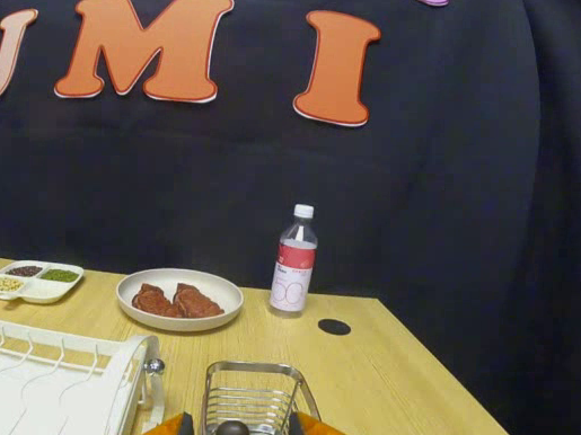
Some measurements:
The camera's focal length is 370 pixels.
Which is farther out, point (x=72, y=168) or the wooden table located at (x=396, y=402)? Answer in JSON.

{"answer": "point (x=72, y=168)"}

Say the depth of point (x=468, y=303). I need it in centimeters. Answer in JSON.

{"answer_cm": 80}

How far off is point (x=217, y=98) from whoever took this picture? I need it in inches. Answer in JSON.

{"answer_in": 26}

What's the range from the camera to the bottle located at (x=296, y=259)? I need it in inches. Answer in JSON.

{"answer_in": 21}

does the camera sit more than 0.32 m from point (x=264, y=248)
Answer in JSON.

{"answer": true}

